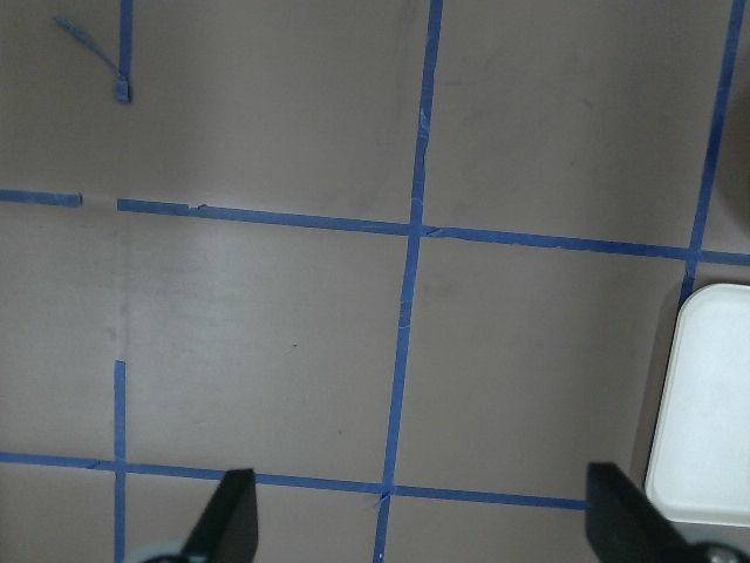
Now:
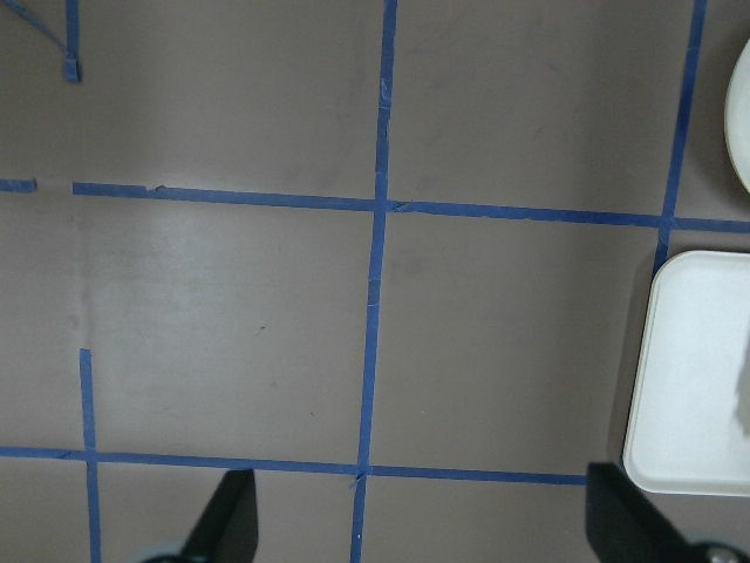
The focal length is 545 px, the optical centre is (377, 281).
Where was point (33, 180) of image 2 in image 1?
[79, 195]
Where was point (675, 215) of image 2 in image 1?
[702, 248]
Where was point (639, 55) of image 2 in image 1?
[671, 93]
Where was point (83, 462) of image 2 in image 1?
[112, 473]
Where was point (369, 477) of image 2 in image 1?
[393, 497]
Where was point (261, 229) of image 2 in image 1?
[298, 249]
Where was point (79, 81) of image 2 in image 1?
[129, 102]
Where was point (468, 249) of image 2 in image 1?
[499, 275]
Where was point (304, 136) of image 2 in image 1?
[343, 161]
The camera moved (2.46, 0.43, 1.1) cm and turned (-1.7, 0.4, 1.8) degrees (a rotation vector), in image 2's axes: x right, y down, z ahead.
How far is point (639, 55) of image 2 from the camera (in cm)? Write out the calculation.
In image 1: (671, 93)
Lens distortion: small
Corrected for the turn = (671, 93) rotated by (1.7, -0.4, -1.8) degrees = (663, 66)
Shift in x = 663 - 639 = 24 px
Pixels from centre = 663 - 377 = 286 px
Depth = (focal length * move right - pixels from centre * move ahead) / shift = (545 * 2.46 - 286 * 1.1) / 24 = (1340.7 - 314.6) / 24 = 1026.1 / 24 = 42.8 cm
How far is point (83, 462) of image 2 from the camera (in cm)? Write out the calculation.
In image 1: (112, 473)
Lens distortion: small
Corrected for the turn = (112, 473) rotated by (1.7, -0.4, -1.8) degrees = (116, 464)
Shift in x = 116 - 83 = 33 px
Pixels from centre = 116 - 377 = -261 px
Depth = (focal length * move right - pixels from centre * move ahead) / shift = (545 * 2.46 - (-261) * 1.1) / 33 = (1340.7 - (-287.1)) / 33 = 1627.8 / 33 = 49.3 cm
